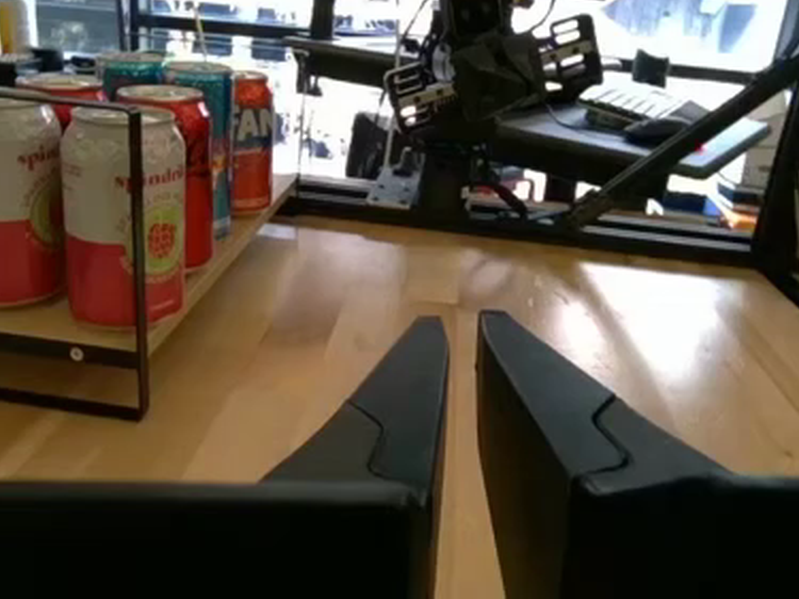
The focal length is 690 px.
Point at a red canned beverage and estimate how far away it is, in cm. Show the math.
Pixel: (254, 120)
Edge pixels: (252, 73), (252, 212)
Span in pixels = 212 - 73 = 139 px
Physical span ≈ 11.9 cm
Depth = focal length × physical span / span in pixels = 690 × 11.9 / 139 = 59.1 cm
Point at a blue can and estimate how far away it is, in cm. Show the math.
Pixel: (126, 69)
Edge pixels: (99, 75), (160, 75)
Span in pixels = 160 - 99 = 61 px
Physical span ≈ 3.9 cm
Depth = focal length × physical span / span in pixels = 690 × 3.9 / 61 = 44.1 cm
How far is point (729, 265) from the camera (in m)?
0.74
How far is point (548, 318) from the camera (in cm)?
57.6
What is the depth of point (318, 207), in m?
0.77
